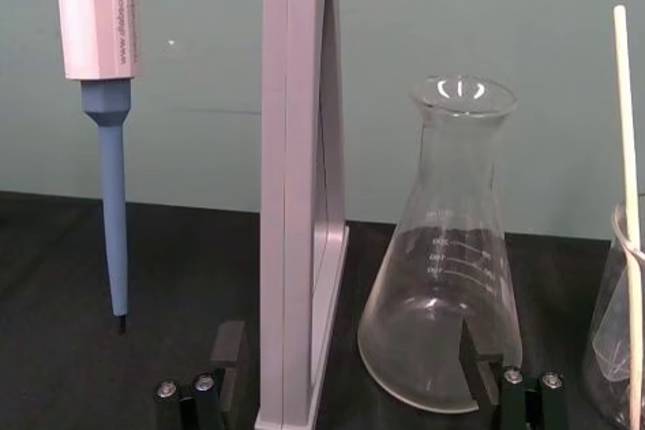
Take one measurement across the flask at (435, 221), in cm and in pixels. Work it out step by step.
Real span ≈ 15.5 cm
Edge pixels: (432, 79), (441, 413)
Apparent span = √((441 - 432)² + (413 - 79)²) = 334 px
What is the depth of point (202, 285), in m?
0.343
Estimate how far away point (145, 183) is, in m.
0.756
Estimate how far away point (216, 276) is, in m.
0.352
